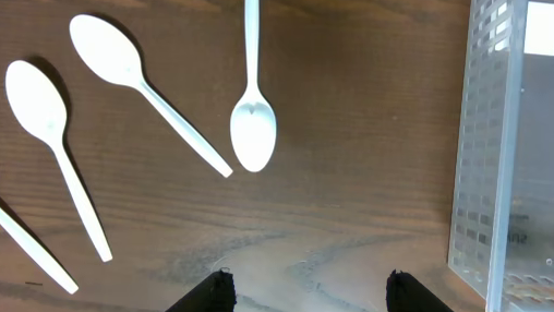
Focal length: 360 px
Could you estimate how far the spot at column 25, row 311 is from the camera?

Approximately 0.300m

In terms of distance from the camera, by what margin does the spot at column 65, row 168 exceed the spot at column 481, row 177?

Approximately 0.058m

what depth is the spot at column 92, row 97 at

Approximately 0.302m

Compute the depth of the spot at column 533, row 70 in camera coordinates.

Approximately 0.289m

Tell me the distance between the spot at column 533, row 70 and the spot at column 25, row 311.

Approximately 0.472m

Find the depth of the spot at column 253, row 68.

Approximately 0.298m

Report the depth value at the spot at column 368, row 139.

Approximately 0.295m

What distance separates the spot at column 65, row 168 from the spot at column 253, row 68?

Approximately 0.172m

